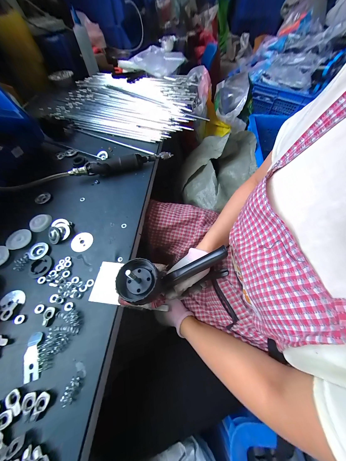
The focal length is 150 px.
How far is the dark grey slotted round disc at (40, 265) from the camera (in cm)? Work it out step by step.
Opposite edges: (28, 273), (52, 261)
Actual span ≈ 5.4 cm
Span in the image = √((52 − 28)² + (273 − 261)²) = 27 px
Distance from the camera = focal length × actual span / span in the image = 150 × 5.4 / 27 = 30.0 cm
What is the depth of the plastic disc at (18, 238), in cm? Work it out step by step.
Opposite edges: (6, 246), (31, 233)
Actual span ≈ 6.4 cm
Span in the image = √((31 − 6)² + (246 − 233)²) = 28 px
Distance from the camera = focal length × actual span / span in the image = 150 × 6.4 / 28 = 34.3 cm
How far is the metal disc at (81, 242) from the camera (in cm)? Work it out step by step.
Opposite edges: (71, 242), (93, 242)
Actual span ≈ 4.9 cm
Span in the image = 93 − 71 = 22 px
Distance from the camera = focal length × actual span / span in the image = 150 × 4.9 / 22 = 33.4 cm
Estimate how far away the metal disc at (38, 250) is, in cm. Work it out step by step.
Opposite edges: (28, 258), (47, 244)
Actual span ≈ 5.1 cm
Span in the image = √((47 − 28)² + (258 − 244)²) = 24 px
Distance from the camera = focal length × actual span / span in the image = 150 × 5.1 / 24 = 31.9 cm
